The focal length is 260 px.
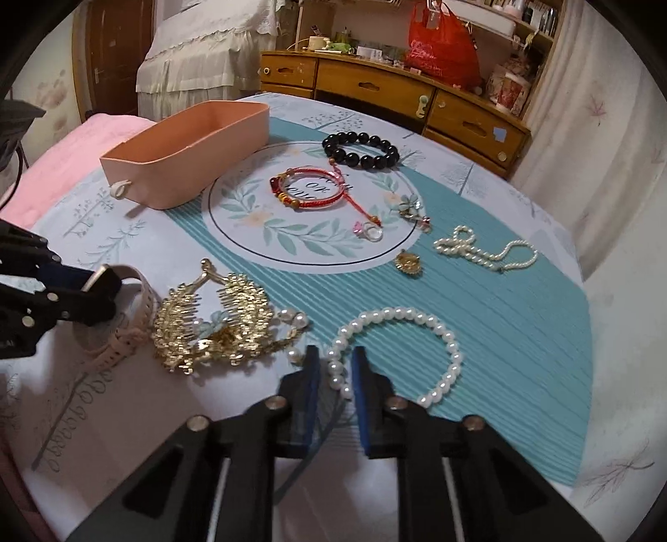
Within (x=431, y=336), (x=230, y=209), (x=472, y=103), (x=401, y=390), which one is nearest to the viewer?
(x=401, y=390)

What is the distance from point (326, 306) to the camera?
15.1 centimetres

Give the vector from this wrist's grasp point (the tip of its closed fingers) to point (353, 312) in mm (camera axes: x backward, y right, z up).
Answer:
(-22, 10, 22)

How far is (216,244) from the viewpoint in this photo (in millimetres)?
167

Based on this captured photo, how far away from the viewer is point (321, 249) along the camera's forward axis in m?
0.176

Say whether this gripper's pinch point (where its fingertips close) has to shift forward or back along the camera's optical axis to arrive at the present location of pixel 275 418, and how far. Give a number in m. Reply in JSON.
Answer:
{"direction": "back", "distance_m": 0.057}

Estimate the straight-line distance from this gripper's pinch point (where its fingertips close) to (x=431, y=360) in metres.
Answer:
0.057

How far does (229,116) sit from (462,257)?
330mm

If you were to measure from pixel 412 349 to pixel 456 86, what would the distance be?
107.6 centimetres

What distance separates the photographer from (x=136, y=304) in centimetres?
13.1

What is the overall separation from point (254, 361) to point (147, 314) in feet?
0.239

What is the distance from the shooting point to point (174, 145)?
9.67 inches

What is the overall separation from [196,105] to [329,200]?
257 millimetres

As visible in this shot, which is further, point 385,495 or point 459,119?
point 459,119

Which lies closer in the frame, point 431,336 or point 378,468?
point 378,468

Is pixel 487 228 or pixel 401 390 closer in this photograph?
pixel 401 390

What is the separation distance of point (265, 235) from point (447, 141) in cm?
86.1

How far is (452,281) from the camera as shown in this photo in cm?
17.7

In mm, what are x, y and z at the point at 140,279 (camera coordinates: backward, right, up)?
(-126, -122, 5)

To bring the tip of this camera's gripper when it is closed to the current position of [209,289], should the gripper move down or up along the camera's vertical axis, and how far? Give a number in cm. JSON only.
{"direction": "up", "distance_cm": 3.5}

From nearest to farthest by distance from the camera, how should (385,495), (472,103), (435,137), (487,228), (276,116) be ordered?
(385,495) → (487,228) → (276,116) → (472,103) → (435,137)

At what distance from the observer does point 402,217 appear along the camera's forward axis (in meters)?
0.210

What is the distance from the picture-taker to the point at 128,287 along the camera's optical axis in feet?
0.446

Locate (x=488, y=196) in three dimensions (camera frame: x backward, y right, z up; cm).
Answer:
(-27.0, 19.6, 11.6)

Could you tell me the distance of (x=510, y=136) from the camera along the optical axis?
58.7cm

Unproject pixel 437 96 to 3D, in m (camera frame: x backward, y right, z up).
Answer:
(-0.638, 0.345, 0.646)

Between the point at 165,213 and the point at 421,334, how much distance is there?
0.223m
